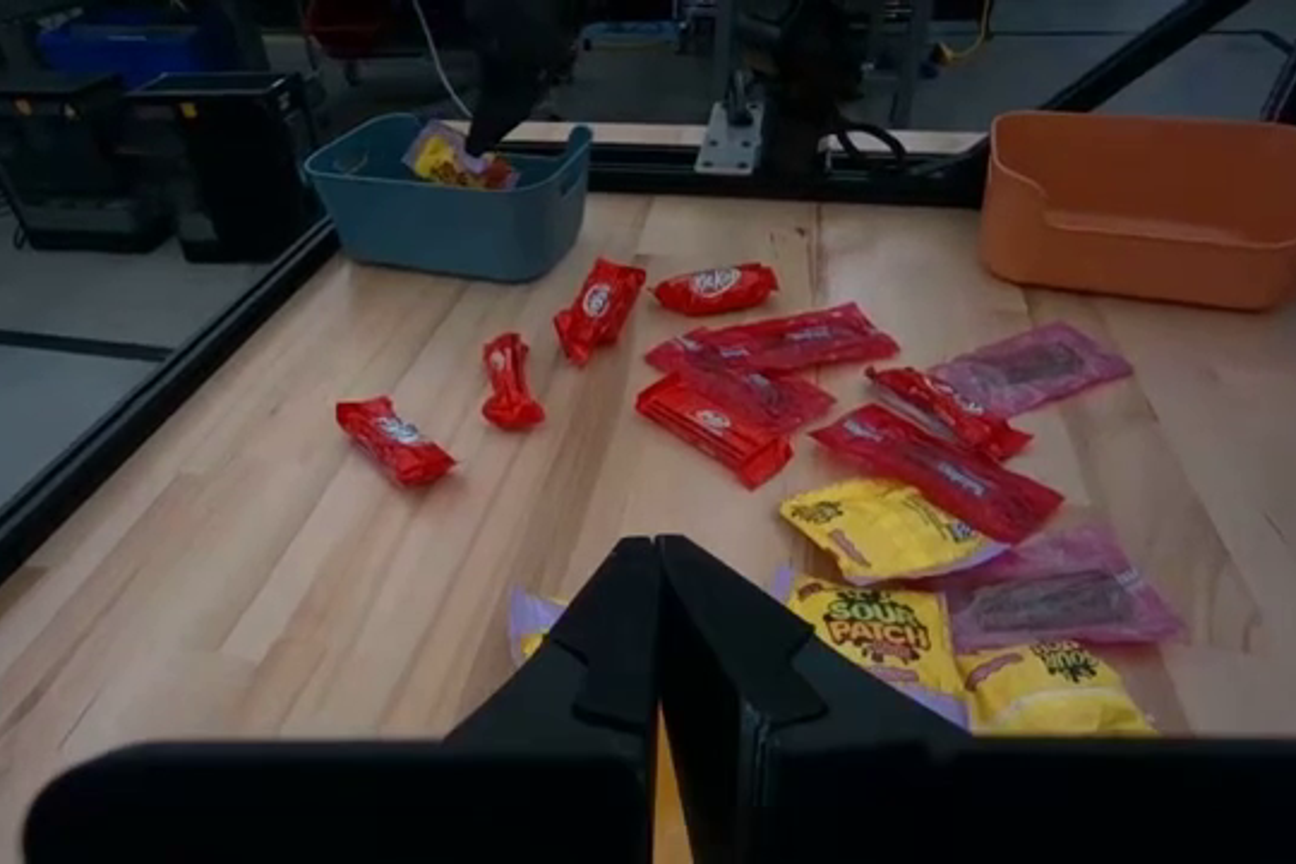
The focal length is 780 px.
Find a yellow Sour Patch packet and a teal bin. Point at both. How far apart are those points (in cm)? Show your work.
Yellow Sour Patch packet: at (891, 538), depth: about 35.0 cm
Teal bin: at (411, 224), depth: about 57.0 cm
Difference in the image plane: about 33.2 cm
Depth difference = 57.0 - 35.0 = 22.0 cm
Total distance = sqrt(difference in the image plane^2 + depth difference^2) = sqrt(33.2^2 + 22.0^2) = 39.8 cm
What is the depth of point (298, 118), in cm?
231.3
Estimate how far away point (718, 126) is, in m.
0.741
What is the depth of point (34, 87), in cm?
233.4
